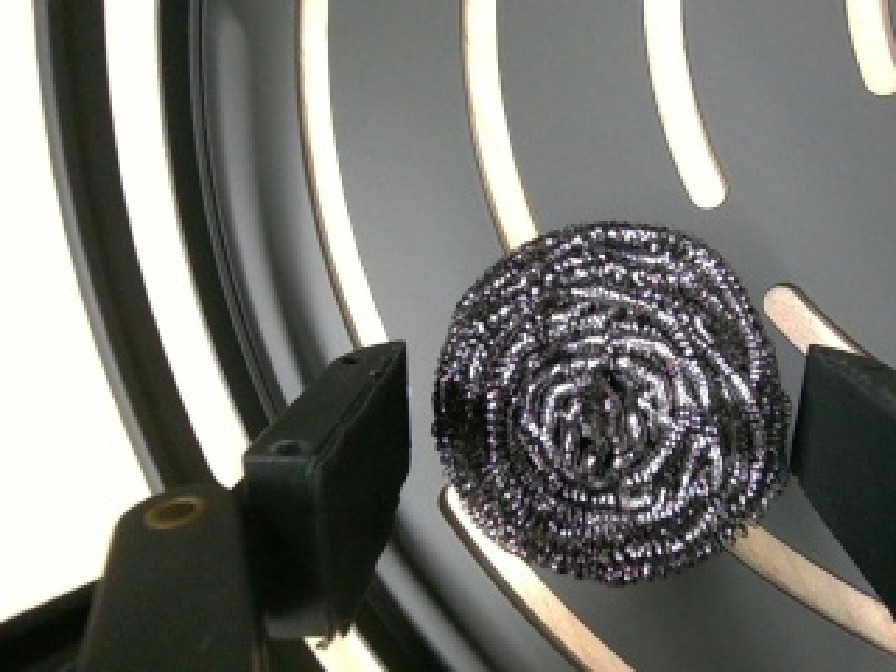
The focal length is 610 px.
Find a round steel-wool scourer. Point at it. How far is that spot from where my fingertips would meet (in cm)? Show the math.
Where the fingertips would meet: pixel (590, 371), depth: about 11.2 cm
Round steel-wool scourer: pixel (609, 401), depth: about 8.2 cm
Forward = object depth - fingertip depth = 8.2 - 11.2 = -3.0 cm
Right of the fingertips: about 0.0 cm
Down from the fingertips: about 0.2 cm
Total distance = sqrt(forward^2 + right^2 + down^2) = sqrt((-3.0)^2 + 0.0^2 + 0.2^2) = 3.0 cm
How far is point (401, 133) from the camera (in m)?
0.139
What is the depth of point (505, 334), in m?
0.084
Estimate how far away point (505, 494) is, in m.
0.086
